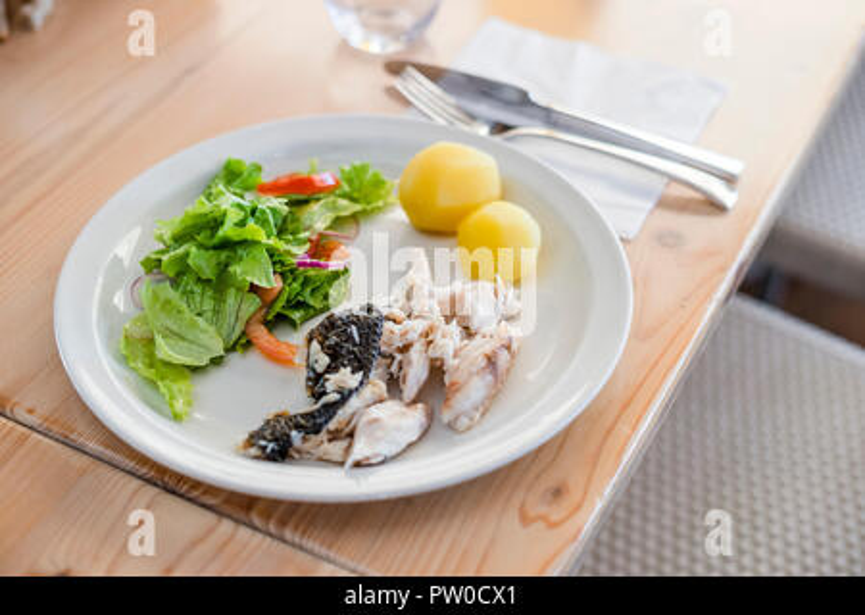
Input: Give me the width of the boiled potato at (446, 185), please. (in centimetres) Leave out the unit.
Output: 5.0
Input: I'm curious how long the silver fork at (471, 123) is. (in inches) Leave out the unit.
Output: 7.8
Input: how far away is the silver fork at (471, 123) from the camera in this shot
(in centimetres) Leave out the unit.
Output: 71.5
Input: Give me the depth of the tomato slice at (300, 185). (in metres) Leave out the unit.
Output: 0.656
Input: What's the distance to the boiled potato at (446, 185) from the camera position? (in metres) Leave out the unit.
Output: 0.636
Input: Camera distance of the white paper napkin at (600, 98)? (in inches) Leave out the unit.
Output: 29.3
